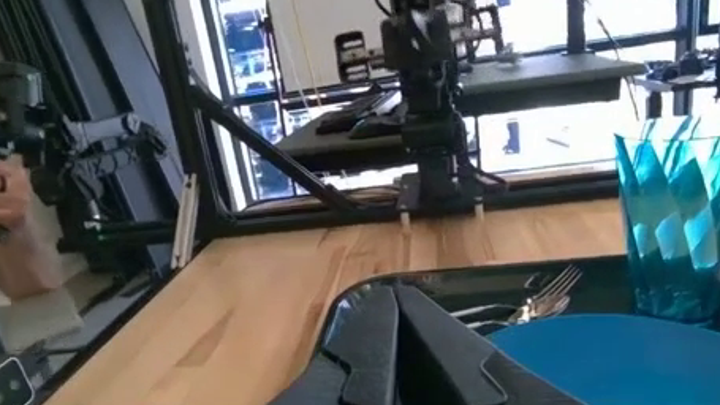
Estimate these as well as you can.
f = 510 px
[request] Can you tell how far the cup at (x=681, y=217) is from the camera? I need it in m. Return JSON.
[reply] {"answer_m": 0.379}
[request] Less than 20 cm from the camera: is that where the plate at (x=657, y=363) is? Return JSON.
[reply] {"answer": false}
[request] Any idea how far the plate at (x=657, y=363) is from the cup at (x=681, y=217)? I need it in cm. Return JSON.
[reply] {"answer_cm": 10.6}
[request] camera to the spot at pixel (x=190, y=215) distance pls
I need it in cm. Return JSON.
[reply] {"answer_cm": 75.8}
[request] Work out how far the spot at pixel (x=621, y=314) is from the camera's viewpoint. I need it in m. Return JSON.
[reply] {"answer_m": 0.442}
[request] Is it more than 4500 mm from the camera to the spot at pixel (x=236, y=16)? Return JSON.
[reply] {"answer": false}
